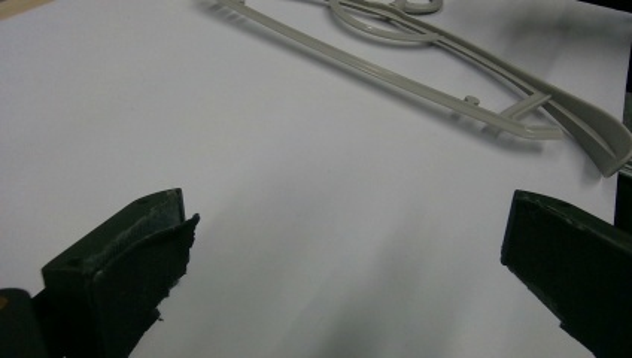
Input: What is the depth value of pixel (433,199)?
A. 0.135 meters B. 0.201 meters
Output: B.
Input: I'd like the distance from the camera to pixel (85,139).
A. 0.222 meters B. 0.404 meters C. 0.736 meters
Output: A.
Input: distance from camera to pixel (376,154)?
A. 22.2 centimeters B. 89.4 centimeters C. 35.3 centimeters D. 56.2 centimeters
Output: A.
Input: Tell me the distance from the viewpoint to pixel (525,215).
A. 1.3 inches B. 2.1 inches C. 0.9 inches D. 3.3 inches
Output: D.
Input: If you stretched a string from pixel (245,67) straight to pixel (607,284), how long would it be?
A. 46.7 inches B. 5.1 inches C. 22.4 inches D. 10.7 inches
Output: D.
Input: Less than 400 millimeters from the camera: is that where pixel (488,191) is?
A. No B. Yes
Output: B.
